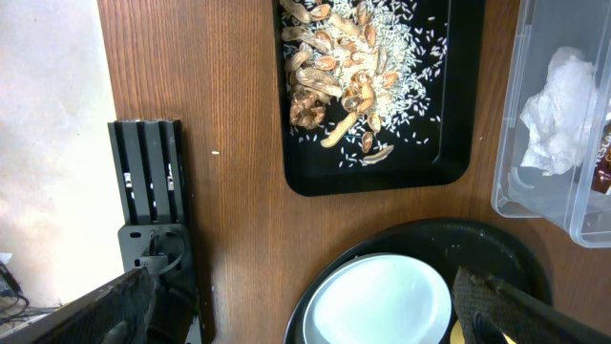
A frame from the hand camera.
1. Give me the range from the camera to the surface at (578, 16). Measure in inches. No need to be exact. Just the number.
12
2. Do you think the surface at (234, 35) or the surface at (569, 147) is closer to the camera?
surface at (234, 35)
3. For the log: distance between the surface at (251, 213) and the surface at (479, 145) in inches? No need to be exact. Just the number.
11
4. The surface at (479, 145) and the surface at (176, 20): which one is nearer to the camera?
surface at (176, 20)
